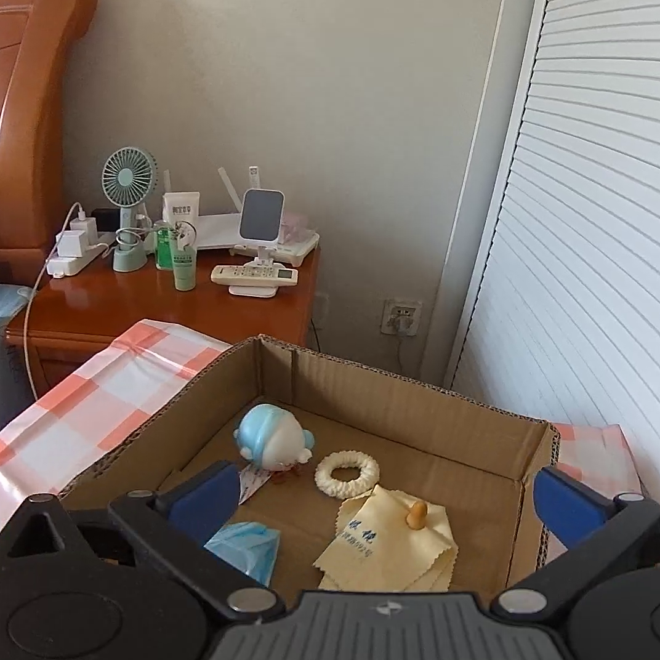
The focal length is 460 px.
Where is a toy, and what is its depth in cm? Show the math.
Location: (268, 434)
Edge pixels: (246, 414), (296, 463)
Apparent size = sqrt((296 - 246)^2 + (463 - 414)^2) = 70 px
True size: about 4.9 cm
Distance = focal length * true size / apparent size = 460 * 4.9 / 70 = 32.2 cm
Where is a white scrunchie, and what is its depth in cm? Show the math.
Location: (367, 465)
Edge pixels: (314, 474), (378, 474)
Apparent size = 378 - 314 = 64 px
True size: about 4.5 cm
Distance = focal length * true size / apparent size = 460 * 4.5 / 64 = 32.3 cm
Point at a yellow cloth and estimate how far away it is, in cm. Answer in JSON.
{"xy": [374, 554], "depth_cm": 26.2}
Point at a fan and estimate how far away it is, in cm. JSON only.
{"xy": [128, 179], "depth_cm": 62.9}
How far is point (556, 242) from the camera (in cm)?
62.1
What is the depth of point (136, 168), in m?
0.624
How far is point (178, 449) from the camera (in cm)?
30.2
